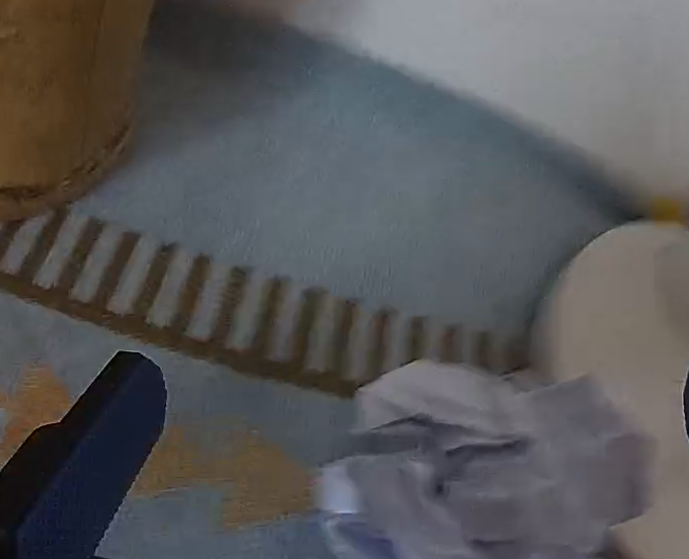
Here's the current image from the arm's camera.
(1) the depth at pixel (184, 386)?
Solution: Roughly 13.6 cm.
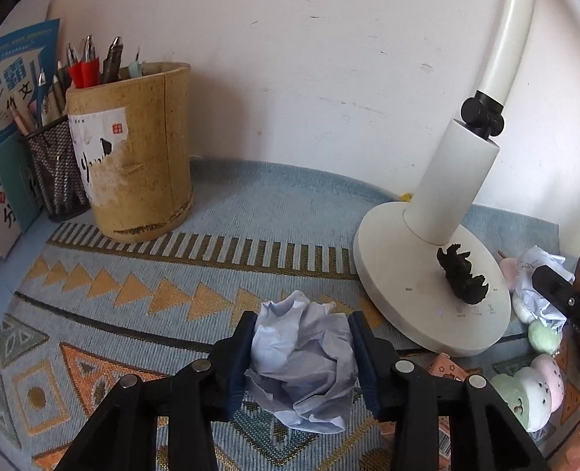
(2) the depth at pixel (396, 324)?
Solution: Roughly 13.8 cm.
